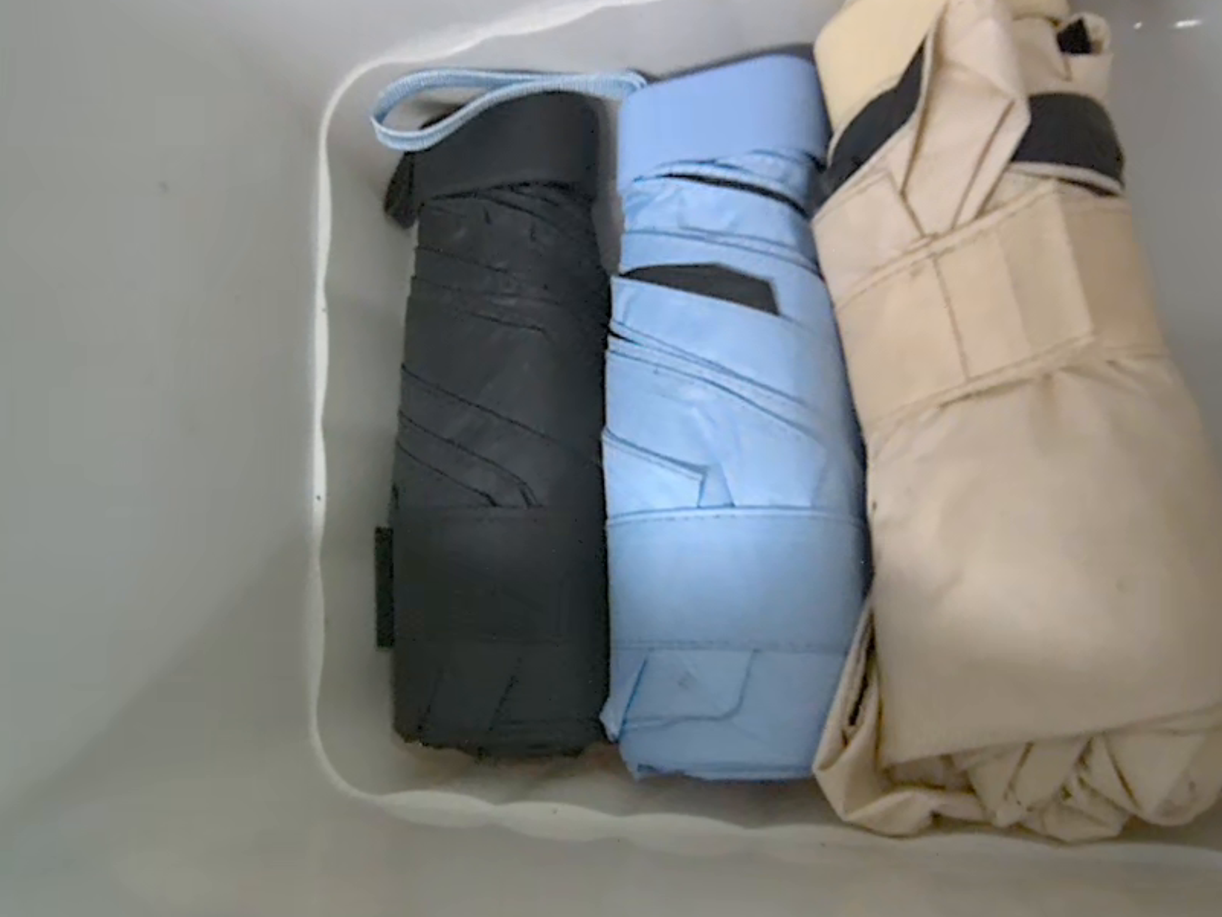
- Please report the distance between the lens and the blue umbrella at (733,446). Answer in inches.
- 9.1 in.
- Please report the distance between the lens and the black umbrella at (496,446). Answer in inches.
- 10.1 in.
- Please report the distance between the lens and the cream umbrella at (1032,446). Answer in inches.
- 7.7 in.
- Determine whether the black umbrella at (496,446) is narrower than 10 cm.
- Yep.
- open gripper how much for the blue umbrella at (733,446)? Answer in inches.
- 2.3 in.
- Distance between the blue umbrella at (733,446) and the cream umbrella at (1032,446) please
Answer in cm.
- 6.2 cm.
